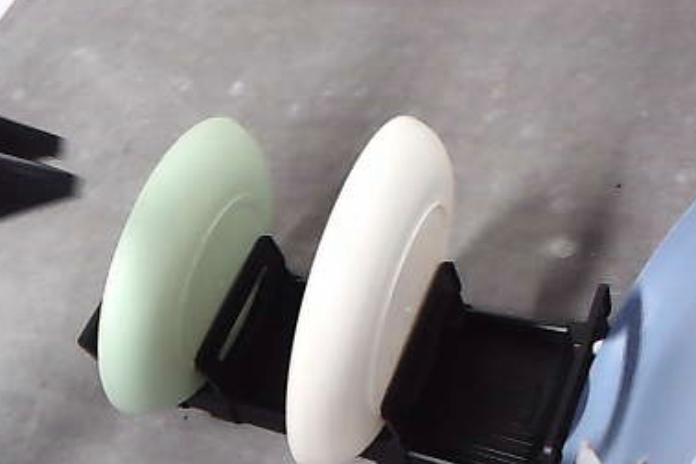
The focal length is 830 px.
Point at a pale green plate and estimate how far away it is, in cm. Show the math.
Location: (201, 210)
Endpoints: (118, 407), (241, 127)
Apparent size = sqrt((241 - 118)**2 + (407 - 127)**2) = 306 px
Real size ~ 18.5 cm
Distance from the camera = focal length * real size / apparent size = 830 * 18.5 / 306 = 50.2 cm
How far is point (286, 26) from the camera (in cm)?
80.3
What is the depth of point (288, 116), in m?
0.732
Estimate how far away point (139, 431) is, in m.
0.611
